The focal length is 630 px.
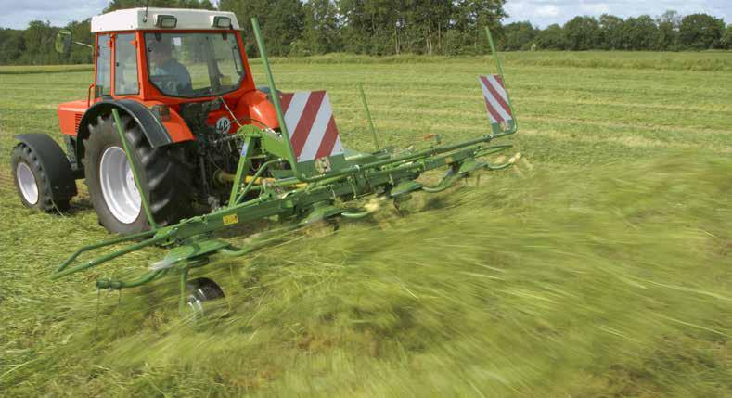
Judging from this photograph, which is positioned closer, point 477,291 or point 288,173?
point 477,291

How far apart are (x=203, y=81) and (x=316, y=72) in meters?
19.0

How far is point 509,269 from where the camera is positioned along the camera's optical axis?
2.93 m

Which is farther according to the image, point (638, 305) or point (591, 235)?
point (591, 235)

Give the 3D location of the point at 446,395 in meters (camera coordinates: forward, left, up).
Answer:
(2.19, -0.28, -0.68)

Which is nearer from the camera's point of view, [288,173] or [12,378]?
[12,378]

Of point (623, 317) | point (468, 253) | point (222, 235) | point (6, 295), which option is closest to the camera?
point (623, 317)

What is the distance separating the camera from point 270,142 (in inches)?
162

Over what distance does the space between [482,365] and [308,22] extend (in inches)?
1590

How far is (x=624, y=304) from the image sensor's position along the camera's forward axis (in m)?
2.62

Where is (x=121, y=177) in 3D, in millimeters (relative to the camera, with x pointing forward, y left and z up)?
(4828, 1881, 164)

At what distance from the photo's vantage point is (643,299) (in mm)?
2676

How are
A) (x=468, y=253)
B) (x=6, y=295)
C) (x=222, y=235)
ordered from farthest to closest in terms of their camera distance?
1. (x=222, y=235)
2. (x=6, y=295)
3. (x=468, y=253)

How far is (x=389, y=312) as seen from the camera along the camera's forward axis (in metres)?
2.64

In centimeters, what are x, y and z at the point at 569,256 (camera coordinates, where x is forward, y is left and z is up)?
(304, -98, -28)

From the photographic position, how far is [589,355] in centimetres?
233

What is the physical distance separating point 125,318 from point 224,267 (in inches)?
22.8

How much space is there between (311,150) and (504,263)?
4.15 feet

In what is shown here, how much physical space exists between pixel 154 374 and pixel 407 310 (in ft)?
3.51

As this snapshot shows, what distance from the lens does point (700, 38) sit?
128 feet

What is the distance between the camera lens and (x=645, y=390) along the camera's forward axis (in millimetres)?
2232

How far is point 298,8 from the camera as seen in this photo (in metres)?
41.1

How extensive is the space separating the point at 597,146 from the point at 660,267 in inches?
198
